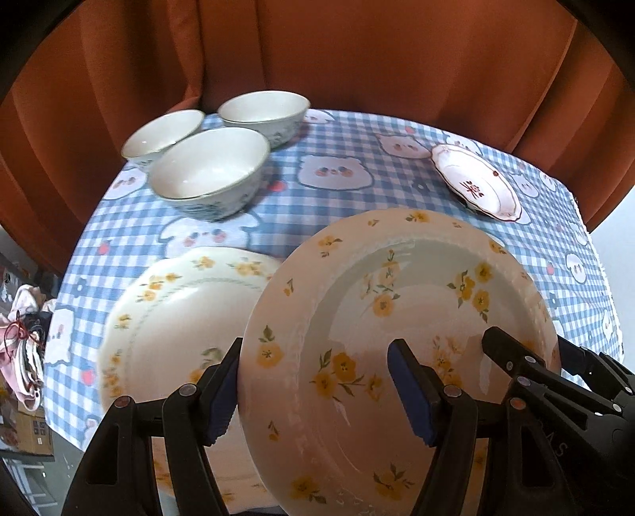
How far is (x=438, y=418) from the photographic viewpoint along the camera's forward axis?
2.49 inches

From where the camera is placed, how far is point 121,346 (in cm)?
15.5

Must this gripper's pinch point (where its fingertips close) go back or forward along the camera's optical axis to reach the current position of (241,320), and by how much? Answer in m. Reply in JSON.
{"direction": "forward", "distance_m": 0.065}

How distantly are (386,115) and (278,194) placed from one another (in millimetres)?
331

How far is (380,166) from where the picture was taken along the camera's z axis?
0.325 metres

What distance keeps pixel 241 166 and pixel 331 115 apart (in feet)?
0.885

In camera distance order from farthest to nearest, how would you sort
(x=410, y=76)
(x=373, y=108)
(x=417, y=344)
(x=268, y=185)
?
1. (x=373, y=108)
2. (x=410, y=76)
3. (x=268, y=185)
4. (x=417, y=344)

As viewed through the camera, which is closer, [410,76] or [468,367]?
[468,367]

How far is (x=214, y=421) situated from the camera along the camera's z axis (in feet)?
0.220

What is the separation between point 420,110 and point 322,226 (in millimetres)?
383

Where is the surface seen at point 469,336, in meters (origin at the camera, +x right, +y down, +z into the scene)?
(0.099, 0.039, 0.138)

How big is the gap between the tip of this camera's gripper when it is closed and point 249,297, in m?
0.093

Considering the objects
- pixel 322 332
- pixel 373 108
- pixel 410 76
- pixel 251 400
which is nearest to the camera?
pixel 251 400

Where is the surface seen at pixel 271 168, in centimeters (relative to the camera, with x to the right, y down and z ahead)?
(-6.5, -14.6, 30.2)

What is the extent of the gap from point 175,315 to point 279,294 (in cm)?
13.6

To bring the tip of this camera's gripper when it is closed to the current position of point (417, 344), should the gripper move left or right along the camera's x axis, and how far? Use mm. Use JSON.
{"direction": "right", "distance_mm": 58}

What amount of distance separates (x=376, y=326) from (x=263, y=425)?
8.0 cm

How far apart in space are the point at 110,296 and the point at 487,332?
1.145 feet

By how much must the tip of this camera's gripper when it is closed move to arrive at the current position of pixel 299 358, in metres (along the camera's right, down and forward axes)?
(-0.009, -0.001, -0.033)

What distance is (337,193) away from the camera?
11.33 inches

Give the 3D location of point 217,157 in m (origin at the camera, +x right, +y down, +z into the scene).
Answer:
(-0.118, -0.137, 0.239)

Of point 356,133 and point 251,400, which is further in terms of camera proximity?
point 356,133

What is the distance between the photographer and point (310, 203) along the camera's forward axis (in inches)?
10.87

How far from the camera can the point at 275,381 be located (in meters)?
0.092

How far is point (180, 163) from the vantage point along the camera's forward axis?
0.220 m

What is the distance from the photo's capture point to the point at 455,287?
0.479 feet

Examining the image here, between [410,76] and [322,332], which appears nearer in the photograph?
[322,332]
